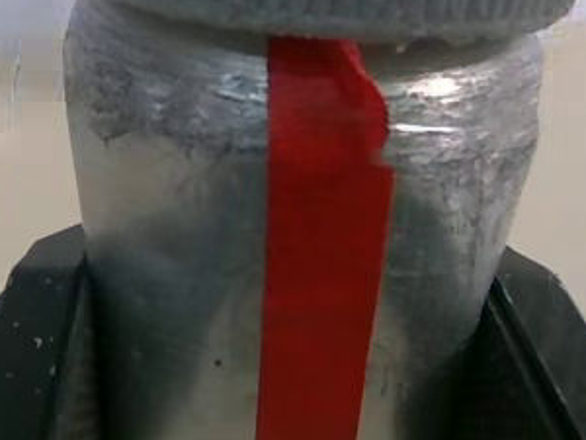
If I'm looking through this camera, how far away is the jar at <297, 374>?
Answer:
2.7 in
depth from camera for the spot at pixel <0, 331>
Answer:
2.7 in
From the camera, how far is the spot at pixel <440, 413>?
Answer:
3.1 in
